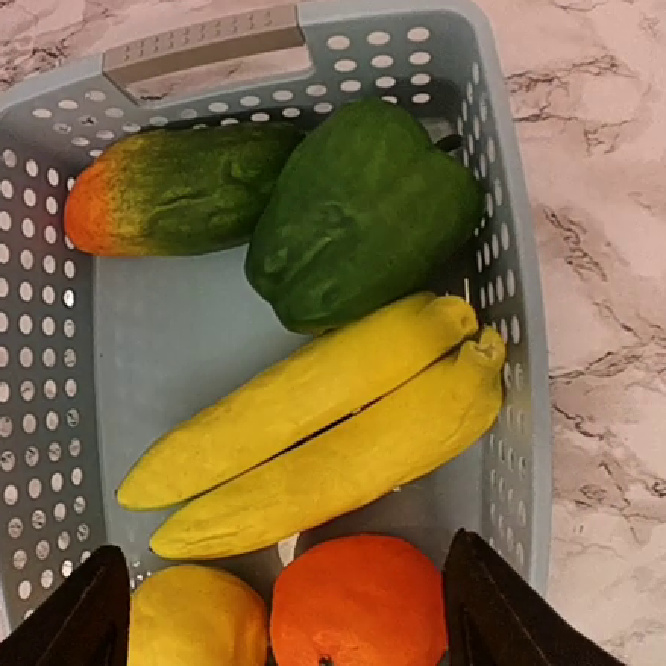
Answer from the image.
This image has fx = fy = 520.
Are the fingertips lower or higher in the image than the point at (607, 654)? Higher
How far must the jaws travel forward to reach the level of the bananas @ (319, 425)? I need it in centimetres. 10.4 cm
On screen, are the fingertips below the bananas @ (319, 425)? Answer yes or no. Yes
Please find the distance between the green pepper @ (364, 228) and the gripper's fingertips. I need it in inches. 4.4 in
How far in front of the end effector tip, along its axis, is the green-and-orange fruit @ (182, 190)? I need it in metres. 0.142 m
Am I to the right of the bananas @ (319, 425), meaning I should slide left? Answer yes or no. No
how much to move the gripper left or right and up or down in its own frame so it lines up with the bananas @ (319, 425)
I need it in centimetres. Right by 1.7 cm, down by 4.6 cm
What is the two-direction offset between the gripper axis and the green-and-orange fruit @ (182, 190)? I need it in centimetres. Left by 3.7 cm, up by 4.0 cm
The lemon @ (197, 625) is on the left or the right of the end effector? Left
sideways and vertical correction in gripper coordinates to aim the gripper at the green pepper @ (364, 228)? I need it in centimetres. Right by 2.9 cm, up by 3.6 cm
